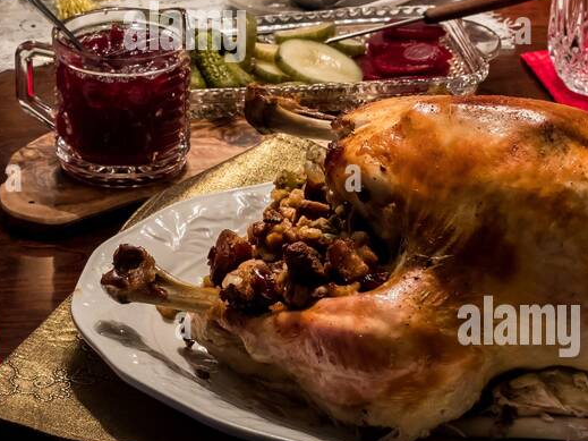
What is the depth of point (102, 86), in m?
1.209
